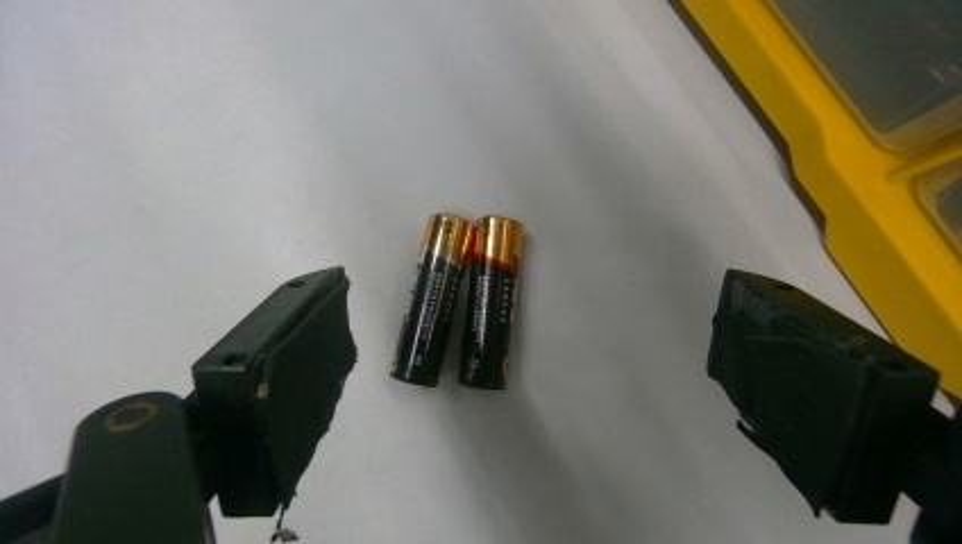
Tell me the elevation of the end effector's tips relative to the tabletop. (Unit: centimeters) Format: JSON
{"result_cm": 4.0}

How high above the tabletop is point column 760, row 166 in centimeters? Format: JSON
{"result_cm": 0.0}

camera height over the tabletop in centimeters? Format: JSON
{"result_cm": 15.1}

